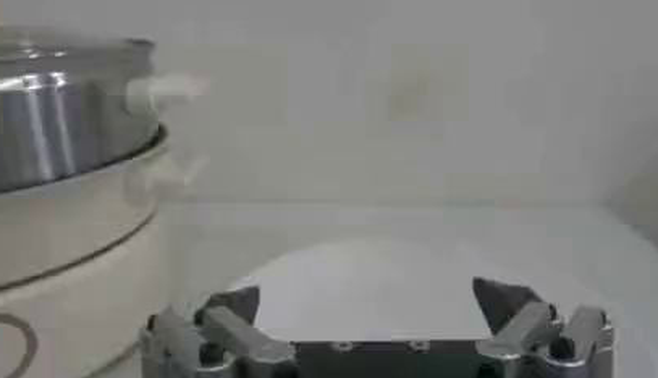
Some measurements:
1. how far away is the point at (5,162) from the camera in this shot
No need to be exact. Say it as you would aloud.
twenty-nine centimetres
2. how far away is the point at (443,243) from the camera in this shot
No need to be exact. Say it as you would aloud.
fifty-seven centimetres
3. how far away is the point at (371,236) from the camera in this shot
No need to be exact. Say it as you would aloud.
fifty-nine centimetres
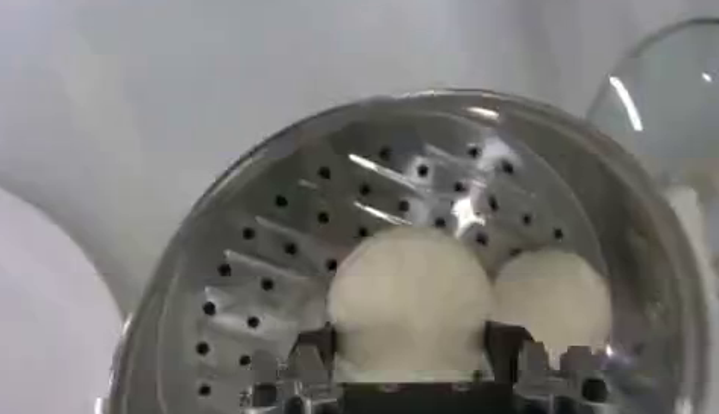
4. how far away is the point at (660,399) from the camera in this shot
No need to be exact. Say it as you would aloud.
twenty-seven centimetres
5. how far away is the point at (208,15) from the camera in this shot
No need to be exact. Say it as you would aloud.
thirty-nine centimetres
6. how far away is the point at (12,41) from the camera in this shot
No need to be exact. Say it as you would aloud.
thirty-seven centimetres
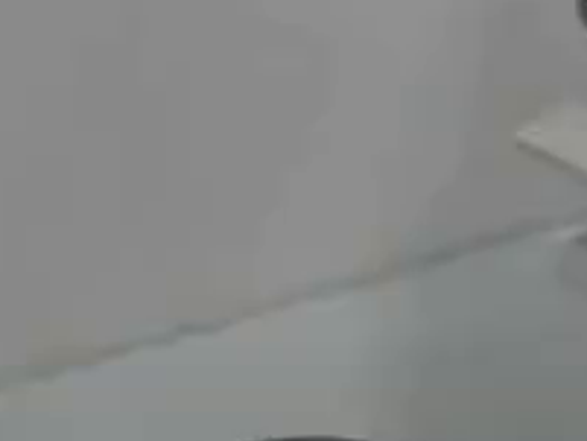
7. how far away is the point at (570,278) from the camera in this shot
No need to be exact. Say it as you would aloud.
forty-three centimetres
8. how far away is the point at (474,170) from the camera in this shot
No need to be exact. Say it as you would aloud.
seventy-one centimetres
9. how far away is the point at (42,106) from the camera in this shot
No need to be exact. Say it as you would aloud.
sixty-six centimetres
